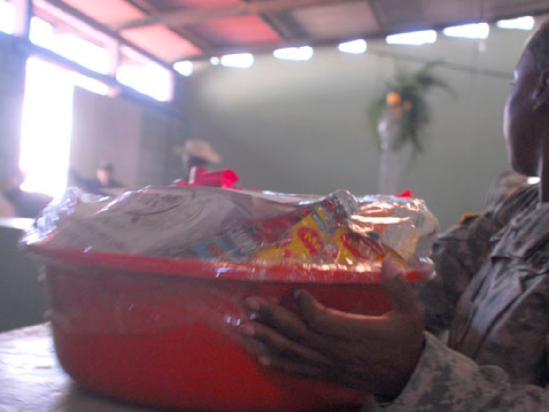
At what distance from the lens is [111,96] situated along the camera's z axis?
281 inches

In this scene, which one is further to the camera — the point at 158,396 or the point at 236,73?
the point at 236,73

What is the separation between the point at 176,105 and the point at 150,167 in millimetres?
1010

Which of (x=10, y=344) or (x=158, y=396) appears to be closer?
(x=158, y=396)

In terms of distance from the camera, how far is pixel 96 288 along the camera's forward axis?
636 mm

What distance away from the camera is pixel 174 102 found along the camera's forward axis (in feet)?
27.8

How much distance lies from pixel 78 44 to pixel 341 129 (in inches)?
133

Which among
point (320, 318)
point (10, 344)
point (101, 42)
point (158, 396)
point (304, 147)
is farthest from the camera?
point (304, 147)

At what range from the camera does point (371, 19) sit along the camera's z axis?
23.5 ft

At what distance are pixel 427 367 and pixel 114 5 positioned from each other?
6169 millimetres

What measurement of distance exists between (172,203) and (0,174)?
16.7 ft

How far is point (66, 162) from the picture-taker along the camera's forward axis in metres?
6.53

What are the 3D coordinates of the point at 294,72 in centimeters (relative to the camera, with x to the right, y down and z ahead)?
(28, -177, 848)

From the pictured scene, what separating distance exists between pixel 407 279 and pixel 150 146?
7.62 m

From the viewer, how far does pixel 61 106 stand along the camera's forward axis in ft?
21.1

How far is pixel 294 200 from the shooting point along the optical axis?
672 mm

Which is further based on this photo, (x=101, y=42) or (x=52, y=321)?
(x=101, y=42)

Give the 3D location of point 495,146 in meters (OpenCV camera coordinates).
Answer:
(2.79, -0.75, 7.79)

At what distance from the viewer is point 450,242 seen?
0.99 meters

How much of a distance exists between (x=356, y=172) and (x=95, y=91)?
3312mm

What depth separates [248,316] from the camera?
1.91 ft

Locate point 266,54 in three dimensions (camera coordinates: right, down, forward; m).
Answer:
(-0.09, -2.03, 8.65)

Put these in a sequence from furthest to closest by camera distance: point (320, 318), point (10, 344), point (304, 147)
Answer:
point (304, 147) → point (10, 344) → point (320, 318)
